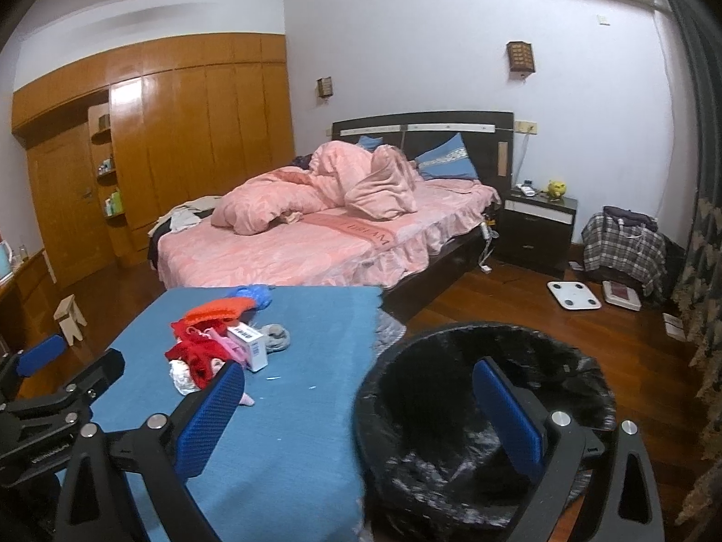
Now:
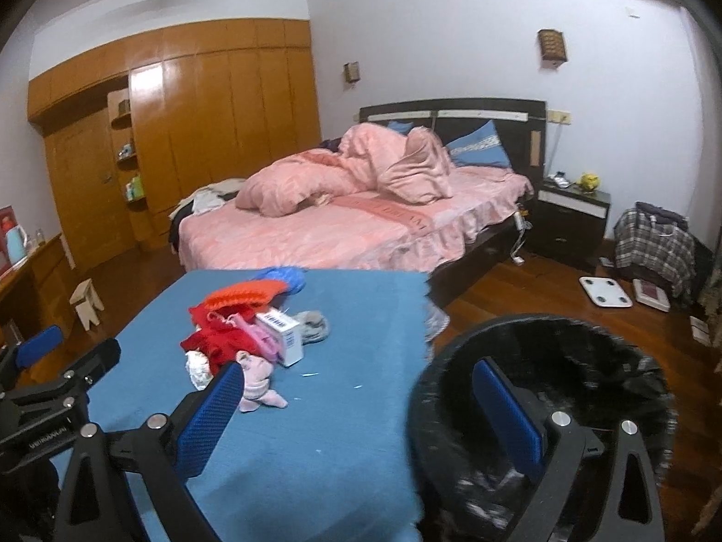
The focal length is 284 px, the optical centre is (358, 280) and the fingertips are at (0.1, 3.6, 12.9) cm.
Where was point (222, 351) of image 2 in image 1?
[200, 359]
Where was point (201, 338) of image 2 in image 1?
[182, 349]
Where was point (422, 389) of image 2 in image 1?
[364, 388]
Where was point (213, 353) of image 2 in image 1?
[193, 361]
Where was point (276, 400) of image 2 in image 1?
[244, 399]
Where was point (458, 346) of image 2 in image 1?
[399, 352]
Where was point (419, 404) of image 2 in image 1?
[360, 401]
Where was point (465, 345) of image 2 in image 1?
[406, 351]
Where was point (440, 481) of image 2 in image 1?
[373, 462]
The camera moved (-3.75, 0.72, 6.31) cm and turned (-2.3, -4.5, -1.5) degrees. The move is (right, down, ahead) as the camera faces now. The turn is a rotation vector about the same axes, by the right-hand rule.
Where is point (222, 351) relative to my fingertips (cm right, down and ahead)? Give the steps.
Match in image 1: (200, 359)
Lens distortion: too large to triangulate
Estimated depth: about 29.2 cm
Right of the camera: about -15.6 cm
Down from the camera: about 8.2 cm
From the fingertips = (right, down, depth) - fingertips = (-15.6, 8.2, 29.2) - (0.1, 3.6, 12.9) = (-15.7, 4.6, 16.3) cm
Would closing now pinch that exact spot? no
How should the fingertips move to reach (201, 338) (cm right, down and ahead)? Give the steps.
Match in image 1: (182, 349)
Lens distortion: too large to triangulate
Estimated depth: about 30.3 cm
Right of the camera: about -19.1 cm
Down from the camera: about 7.1 cm
From the fingertips = (right, down, depth) - fingertips = (-19.1, 7.1, 30.3) - (0.1, 3.6, 12.9) = (-19.2, 3.5, 17.4) cm
Would closing now pinch that exact spot? no
